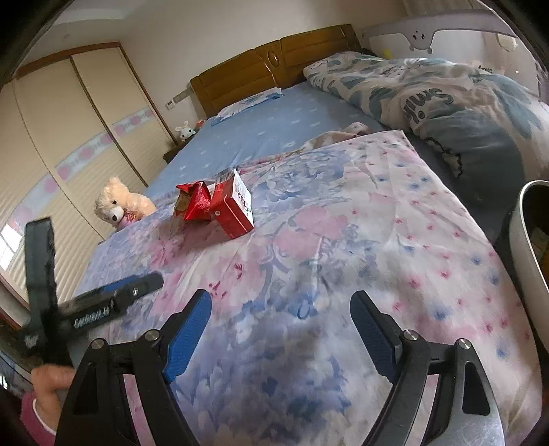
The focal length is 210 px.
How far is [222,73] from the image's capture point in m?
1.639

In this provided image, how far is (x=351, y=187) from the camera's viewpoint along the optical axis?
224 millimetres

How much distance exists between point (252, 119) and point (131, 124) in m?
1.475

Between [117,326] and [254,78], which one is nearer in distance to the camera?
[117,326]

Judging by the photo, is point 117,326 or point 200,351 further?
point 117,326

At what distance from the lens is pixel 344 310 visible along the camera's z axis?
0.135 meters

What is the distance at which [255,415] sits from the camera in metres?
0.101

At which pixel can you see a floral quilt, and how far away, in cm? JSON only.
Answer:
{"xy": [343, 240], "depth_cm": 17.8}

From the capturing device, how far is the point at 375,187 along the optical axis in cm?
20.8

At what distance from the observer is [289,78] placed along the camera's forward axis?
5.467ft

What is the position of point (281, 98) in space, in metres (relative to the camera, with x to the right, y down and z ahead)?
(0.024, -1.052, 1.378)

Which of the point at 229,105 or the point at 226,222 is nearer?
the point at 226,222

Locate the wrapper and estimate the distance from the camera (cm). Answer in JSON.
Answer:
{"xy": [192, 201], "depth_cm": 29.2}

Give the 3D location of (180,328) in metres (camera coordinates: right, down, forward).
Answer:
(-0.042, 0.040, 0.077)

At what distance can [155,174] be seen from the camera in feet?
6.174

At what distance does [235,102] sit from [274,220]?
7.085ft

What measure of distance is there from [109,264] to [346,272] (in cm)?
50.6

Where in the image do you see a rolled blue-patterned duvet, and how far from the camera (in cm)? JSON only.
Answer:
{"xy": [429, 89], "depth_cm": 25.7}

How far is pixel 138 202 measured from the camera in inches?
20.07

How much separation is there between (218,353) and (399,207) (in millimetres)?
206
